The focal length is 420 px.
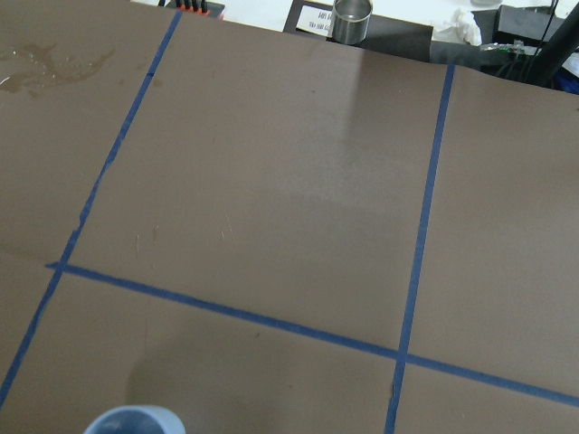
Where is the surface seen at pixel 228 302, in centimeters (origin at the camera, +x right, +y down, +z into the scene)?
(-7.0, 9.8, 47.1)

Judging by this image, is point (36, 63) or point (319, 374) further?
point (36, 63)

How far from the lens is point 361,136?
1.796 feet

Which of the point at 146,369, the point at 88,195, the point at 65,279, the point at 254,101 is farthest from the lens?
the point at 254,101

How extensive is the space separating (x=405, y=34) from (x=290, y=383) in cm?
53.1

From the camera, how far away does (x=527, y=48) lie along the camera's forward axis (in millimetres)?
691

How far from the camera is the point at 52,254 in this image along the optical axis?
1.594 feet

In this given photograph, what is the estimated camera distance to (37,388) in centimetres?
43.6

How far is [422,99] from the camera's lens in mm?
568

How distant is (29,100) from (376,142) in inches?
18.30

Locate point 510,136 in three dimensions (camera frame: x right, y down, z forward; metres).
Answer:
(0.291, -0.104, 0.552)

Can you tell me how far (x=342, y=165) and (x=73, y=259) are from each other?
0.341 metres

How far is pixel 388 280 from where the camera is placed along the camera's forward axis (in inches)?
19.04

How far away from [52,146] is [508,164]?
1.925ft

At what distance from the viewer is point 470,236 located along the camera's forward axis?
0.504 metres

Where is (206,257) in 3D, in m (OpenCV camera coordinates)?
(-0.098, 0.049, 0.489)

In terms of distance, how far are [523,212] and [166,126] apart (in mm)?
465

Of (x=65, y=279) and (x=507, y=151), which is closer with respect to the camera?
(x=65, y=279)

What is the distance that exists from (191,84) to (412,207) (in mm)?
337

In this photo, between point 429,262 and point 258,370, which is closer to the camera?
point 258,370

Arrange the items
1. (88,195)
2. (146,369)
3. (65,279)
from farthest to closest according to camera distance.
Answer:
(88,195) > (65,279) > (146,369)

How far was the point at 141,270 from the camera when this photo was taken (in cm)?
48.2

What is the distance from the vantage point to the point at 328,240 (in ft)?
1.636
